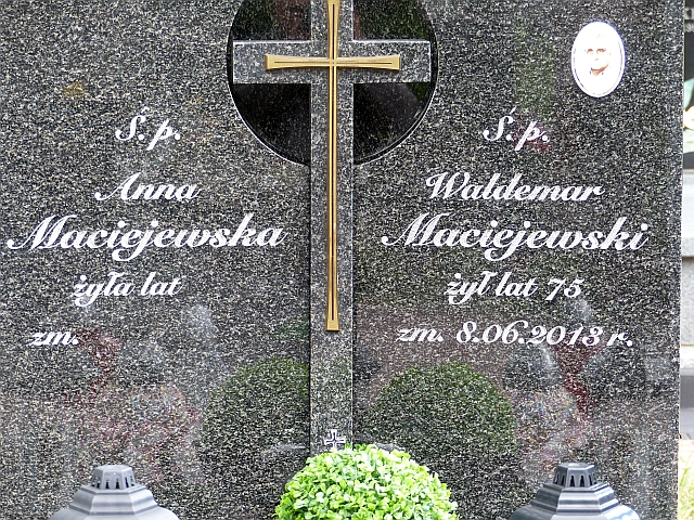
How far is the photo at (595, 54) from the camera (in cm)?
510.0
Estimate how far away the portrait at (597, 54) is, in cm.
510.0
